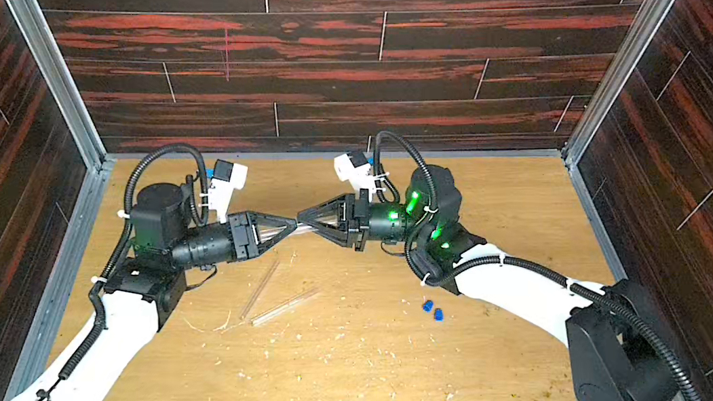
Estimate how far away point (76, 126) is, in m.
1.15
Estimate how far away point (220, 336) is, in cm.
92.9
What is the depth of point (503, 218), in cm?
110.4
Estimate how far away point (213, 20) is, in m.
0.95
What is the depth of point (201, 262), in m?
0.67
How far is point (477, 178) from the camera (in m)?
1.18
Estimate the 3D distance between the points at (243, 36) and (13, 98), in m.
0.45
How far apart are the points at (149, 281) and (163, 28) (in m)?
0.59
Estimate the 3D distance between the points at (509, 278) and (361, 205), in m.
0.22
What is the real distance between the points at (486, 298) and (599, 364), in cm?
16.4
